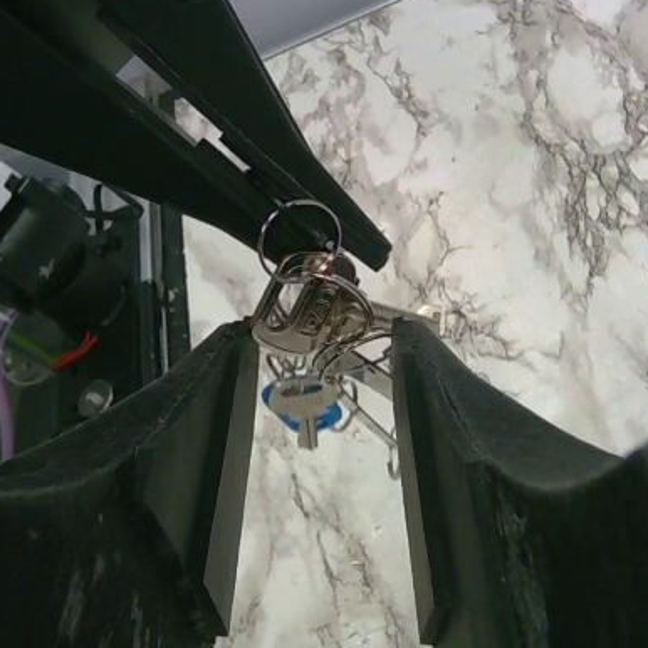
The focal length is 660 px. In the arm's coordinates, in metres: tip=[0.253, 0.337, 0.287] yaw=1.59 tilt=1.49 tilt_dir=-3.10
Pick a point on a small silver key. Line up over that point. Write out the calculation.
Small silver key: at (294, 405)
Where the gripper would land: (323, 336)
Error right in the image: about -0.011 m
Error up in the image: about -0.010 m
Image right, in the arm's axes = (cos(yaw), sin(yaw)) = (cos(1.59), sin(1.59)) = (-0.019, 1.000)
Image up, in the arm's axes = (-sin(yaw), cos(yaw)) = (-1.000, -0.019)
Move = error right * image right + error up * image up = -0.011 * (-0.019, 1.000) + (-0.010) * (-1.000, -0.019) = (0.010, -0.011) m
New position = tip + move = (0.253, 0.337) + (0.010, -0.011) = (0.263, 0.326) m
Distance to move = sqrt(0.010^2 + (-0.011)^2) = 0.015 m
Already lined up (within 0.02 m)? 0.015 < 0.02, so yes
